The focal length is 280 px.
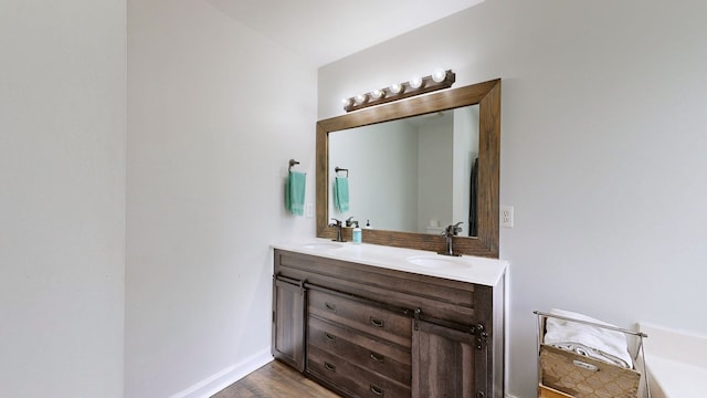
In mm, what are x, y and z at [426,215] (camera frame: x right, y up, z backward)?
(556, -121, -2115)

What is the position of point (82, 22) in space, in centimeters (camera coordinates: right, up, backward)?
(-54, 35, -56)

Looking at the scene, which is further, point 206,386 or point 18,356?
point 206,386

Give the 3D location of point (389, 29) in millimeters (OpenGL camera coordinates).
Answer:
(271, 1279, -2109)

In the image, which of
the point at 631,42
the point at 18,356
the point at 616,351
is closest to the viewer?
the point at 18,356

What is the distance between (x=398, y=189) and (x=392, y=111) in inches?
24.7

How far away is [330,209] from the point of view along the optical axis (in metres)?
2.62

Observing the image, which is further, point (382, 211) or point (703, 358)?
point (382, 211)

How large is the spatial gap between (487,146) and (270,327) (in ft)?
7.01

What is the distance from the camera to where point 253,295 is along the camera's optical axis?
216 centimetres

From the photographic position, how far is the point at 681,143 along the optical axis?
1.31 m

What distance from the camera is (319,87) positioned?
8.85 ft

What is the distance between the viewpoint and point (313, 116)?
8.77 ft

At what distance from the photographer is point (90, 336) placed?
0.56 meters

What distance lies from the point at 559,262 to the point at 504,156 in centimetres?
69

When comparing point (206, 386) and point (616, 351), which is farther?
point (206, 386)

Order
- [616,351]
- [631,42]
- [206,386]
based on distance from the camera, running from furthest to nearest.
[206,386] → [631,42] → [616,351]

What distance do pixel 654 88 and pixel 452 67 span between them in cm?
105

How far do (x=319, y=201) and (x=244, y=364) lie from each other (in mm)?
1416

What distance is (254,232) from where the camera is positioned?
216cm

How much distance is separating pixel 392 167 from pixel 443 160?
0.44 metres

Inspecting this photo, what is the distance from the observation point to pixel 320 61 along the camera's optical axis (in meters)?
2.59

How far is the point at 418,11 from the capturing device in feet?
6.28
